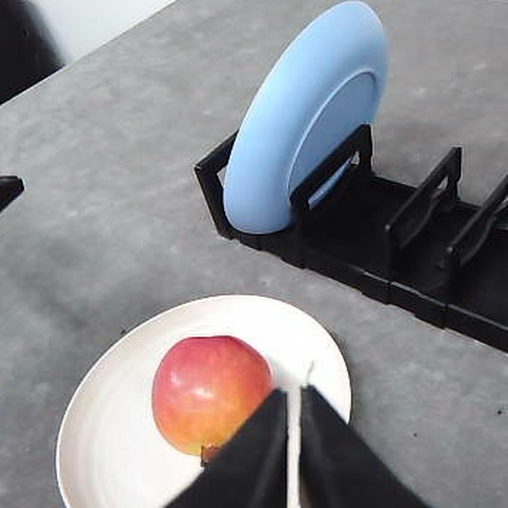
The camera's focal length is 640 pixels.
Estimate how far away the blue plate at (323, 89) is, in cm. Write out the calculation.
True span ~ 18.0 cm
Edges: (226, 213), (378, 22)
Apparent span = sqrt((378 - 226)**2 + (213 - 22)**2) = 244 px
Depth = focal length * true span / apparent span = 640 * 18.0 / 244 = 47.2 cm
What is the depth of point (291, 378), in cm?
46.3
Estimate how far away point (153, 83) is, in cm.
83.8
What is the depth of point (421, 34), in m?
0.79
